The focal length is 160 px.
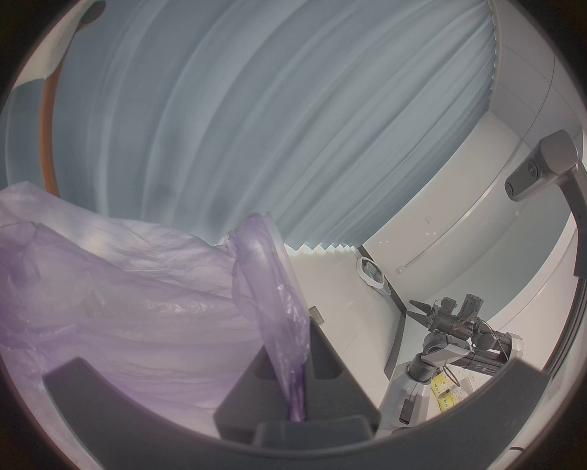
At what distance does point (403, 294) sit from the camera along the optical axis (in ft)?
5.81

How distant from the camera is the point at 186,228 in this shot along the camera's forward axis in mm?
571

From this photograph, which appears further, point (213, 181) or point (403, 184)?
point (403, 184)

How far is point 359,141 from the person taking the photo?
615 mm

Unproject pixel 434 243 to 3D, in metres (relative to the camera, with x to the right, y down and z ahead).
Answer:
(1.718, 0.092, 1.539)

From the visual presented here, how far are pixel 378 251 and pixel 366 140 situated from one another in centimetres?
175.1

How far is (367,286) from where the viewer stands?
62.36 inches

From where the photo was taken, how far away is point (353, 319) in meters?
1.07

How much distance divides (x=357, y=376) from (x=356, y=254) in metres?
1.53

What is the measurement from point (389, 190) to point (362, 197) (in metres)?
0.32

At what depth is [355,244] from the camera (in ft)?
6.38

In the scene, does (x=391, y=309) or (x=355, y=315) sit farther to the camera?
(x=391, y=309)

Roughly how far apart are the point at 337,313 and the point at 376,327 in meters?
0.52

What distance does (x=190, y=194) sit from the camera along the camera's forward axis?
1.452ft

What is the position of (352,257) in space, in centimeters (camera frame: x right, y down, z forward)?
(72.2, 26.2, 187.8)

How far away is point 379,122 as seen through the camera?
55.0 cm

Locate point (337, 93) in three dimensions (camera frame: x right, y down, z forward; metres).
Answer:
(0.154, -0.496, 0.425)

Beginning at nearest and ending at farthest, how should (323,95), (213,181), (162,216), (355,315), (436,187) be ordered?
(323,95) → (162,216) → (213,181) → (355,315) → (436,187)

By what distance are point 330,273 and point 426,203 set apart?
153.5 centimetres

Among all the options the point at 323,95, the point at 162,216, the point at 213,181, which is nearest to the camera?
the point at 323,95

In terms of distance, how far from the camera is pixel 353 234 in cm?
155.7

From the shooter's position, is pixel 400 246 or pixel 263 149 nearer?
pixel 263 149

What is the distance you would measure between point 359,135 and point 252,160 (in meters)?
0.48
